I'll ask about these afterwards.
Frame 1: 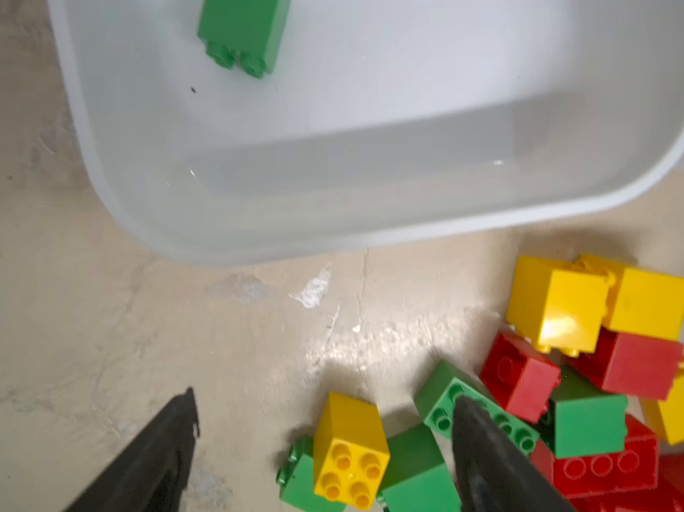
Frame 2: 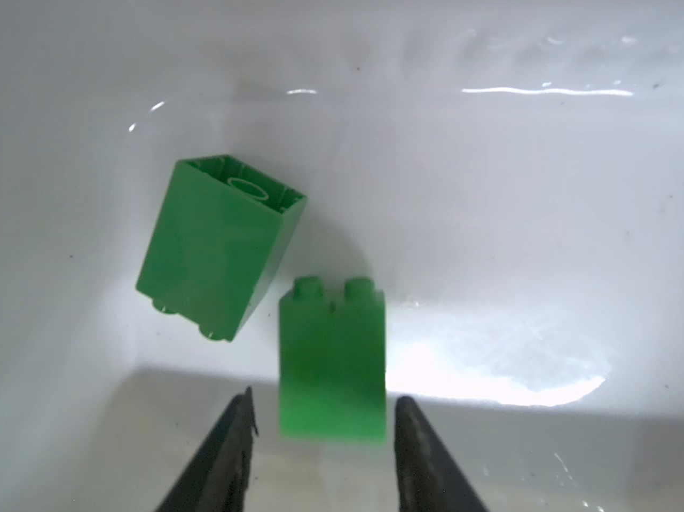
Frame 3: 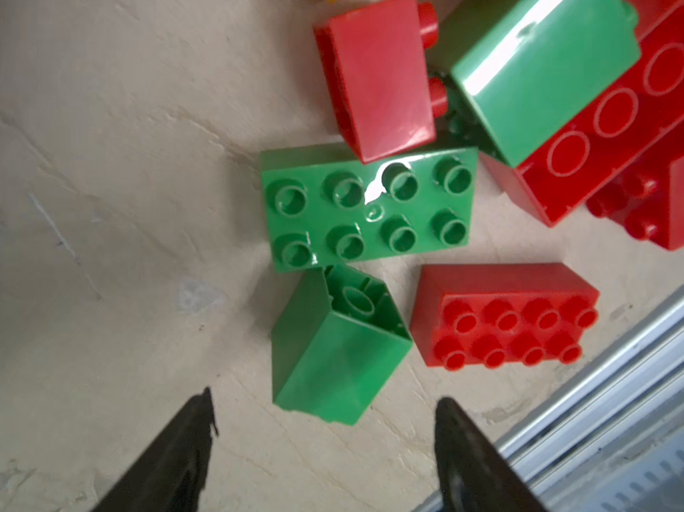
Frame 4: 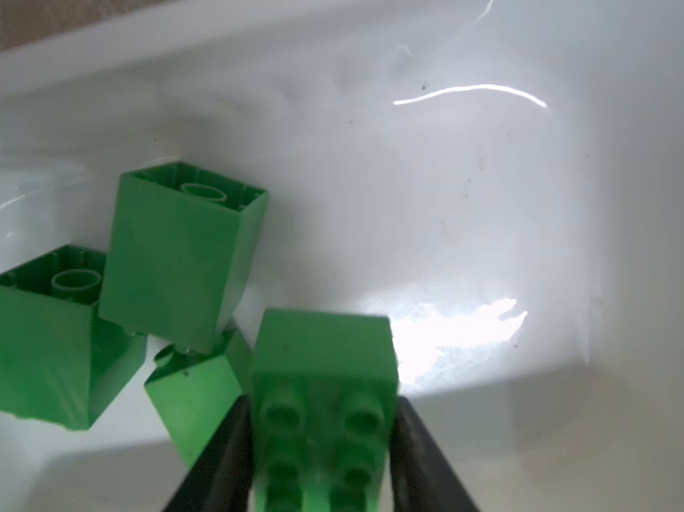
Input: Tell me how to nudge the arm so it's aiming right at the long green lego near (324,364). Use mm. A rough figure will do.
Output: 1 millimetre right, 28 millimetres up
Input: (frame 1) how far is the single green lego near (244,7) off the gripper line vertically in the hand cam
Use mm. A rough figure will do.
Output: 93 millimetres up
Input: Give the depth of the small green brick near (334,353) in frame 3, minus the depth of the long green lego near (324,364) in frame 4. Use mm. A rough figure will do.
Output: 39 millimetres
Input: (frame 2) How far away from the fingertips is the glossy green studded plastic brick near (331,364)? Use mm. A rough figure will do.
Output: approximately 21 millimetres
